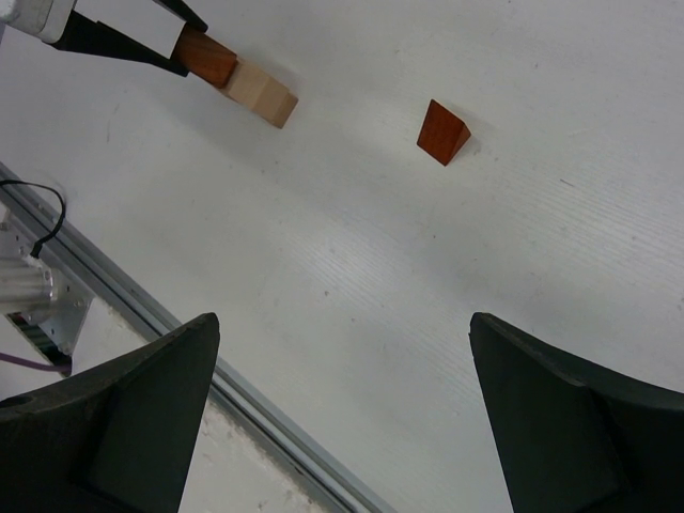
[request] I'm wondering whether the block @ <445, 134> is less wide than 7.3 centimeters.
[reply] yes
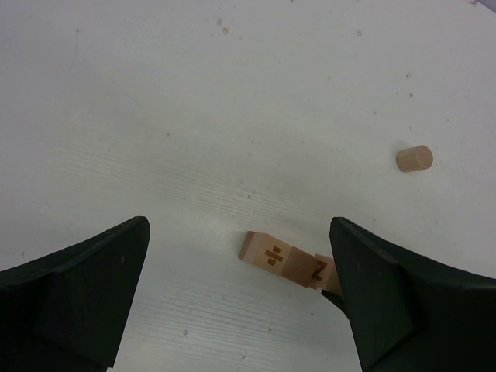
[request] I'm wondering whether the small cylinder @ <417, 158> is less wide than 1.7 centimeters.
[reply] no
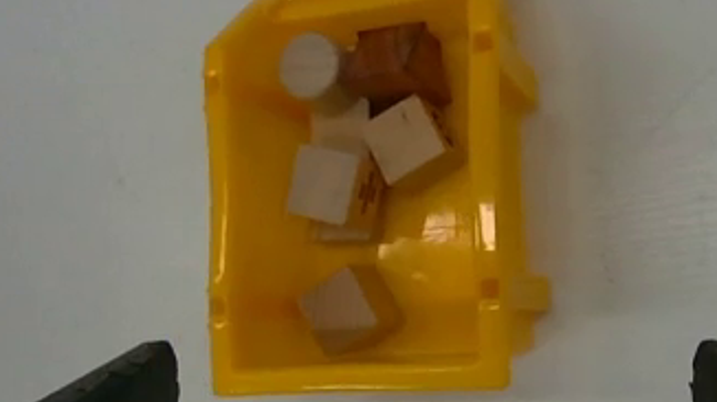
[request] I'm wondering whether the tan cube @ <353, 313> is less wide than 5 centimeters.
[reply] yes
